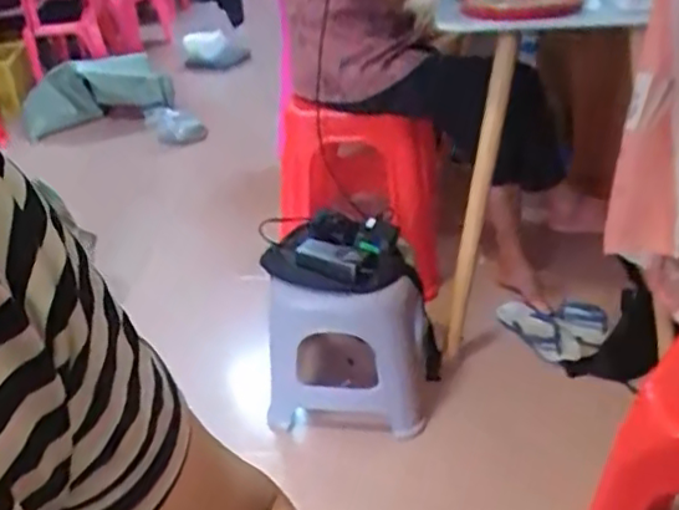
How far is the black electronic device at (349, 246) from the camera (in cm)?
132.3
